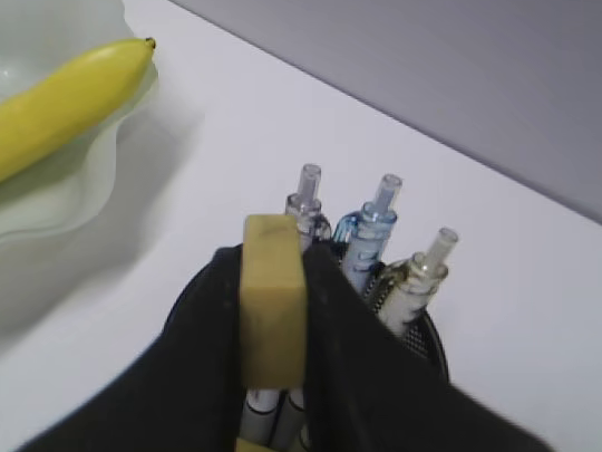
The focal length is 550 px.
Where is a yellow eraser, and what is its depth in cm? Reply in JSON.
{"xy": [273, 299], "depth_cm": 9.6}
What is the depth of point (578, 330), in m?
0.261
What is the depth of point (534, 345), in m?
0.255
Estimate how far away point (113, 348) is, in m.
0.238
